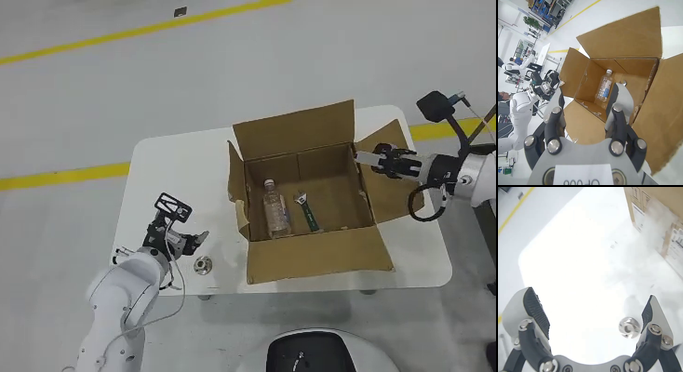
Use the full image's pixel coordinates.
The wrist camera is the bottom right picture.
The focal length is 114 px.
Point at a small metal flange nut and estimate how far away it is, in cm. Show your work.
Pixel: (628, 328)
Edge pixels: (622, 335), (636, 320)
Span in the image = sqrt((636 - 622)**2 + (335 - 320)**2) = 21 px
Actual span ~ 5.4 cm
Depth = focal length * actual span / span in the image = 114 * 5.4 / 21 = 29.3 cm
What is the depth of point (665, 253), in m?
0.254
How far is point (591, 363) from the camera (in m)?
0.343
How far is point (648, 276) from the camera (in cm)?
29.8
